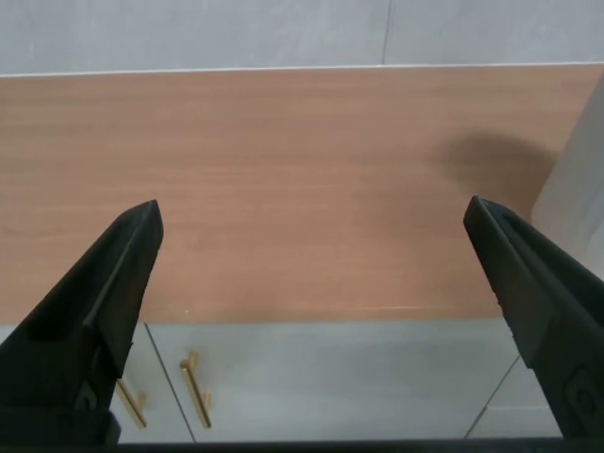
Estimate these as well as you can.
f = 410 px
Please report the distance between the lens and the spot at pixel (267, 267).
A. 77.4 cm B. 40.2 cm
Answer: B.
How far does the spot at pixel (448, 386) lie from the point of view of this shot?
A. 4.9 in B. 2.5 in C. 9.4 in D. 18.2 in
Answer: D.
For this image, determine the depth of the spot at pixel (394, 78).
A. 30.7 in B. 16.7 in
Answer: A.
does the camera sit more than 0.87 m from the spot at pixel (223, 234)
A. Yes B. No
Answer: B.
